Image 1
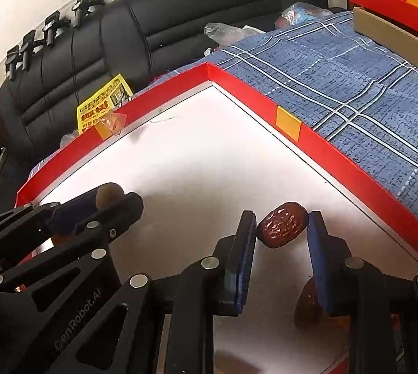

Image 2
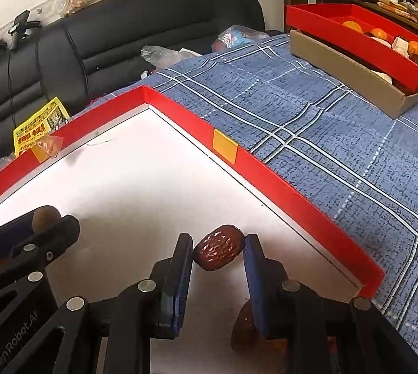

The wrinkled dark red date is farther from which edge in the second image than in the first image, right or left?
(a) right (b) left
(a) right
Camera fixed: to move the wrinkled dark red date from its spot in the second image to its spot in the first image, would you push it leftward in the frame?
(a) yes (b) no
(b) no
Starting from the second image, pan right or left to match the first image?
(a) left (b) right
(a) left
